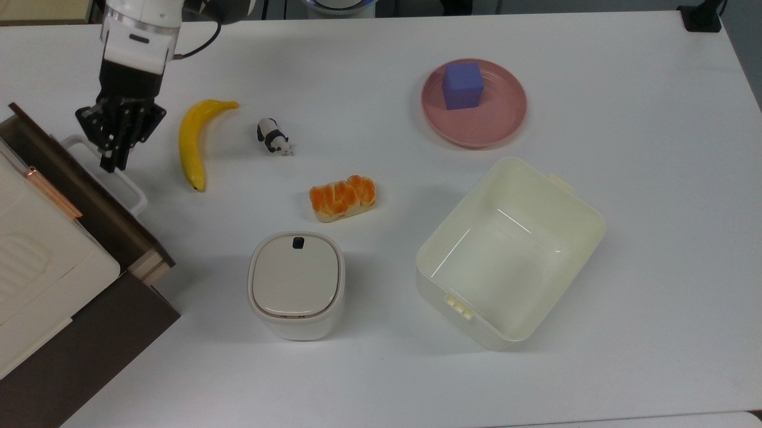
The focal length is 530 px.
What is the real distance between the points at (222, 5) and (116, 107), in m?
0.194
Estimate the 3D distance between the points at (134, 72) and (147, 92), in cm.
3.1
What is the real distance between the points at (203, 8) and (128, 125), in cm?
19.1
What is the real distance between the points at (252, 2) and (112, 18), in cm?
18.8
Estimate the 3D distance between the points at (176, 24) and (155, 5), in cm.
3.7
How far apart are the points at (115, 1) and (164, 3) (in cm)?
5.4
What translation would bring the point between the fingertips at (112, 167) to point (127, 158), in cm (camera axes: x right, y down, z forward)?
1.9, -1.4, 0.6
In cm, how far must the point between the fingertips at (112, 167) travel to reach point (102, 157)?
2.9
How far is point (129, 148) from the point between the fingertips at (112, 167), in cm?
3.8
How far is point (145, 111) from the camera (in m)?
0.727
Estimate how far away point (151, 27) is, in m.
0.633
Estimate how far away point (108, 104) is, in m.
0.678
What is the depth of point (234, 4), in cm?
71.5
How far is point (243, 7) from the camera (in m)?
0.730
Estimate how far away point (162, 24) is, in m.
0.642
